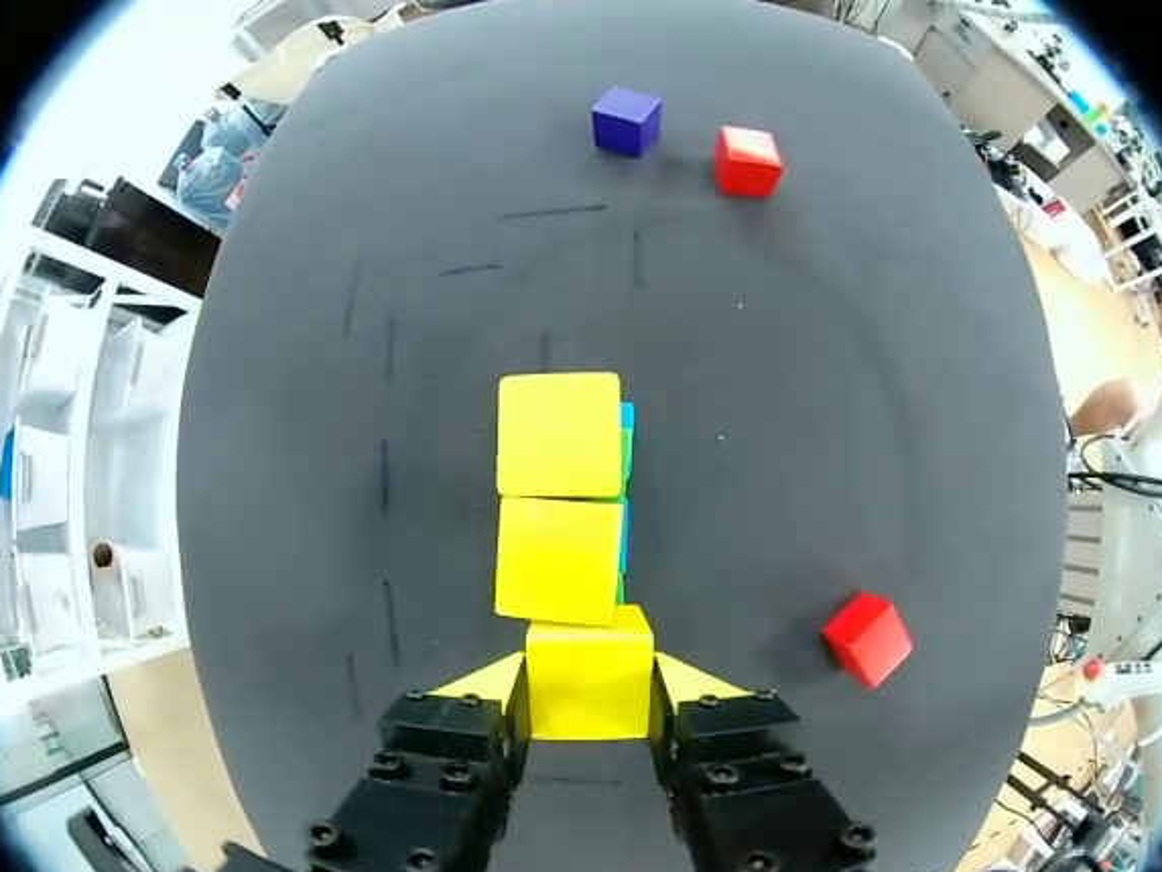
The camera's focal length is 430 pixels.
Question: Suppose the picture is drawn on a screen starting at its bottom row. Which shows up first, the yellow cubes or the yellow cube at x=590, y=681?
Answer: the yellow cube

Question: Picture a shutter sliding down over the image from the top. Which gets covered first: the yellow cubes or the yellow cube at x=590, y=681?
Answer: the yellow cubes

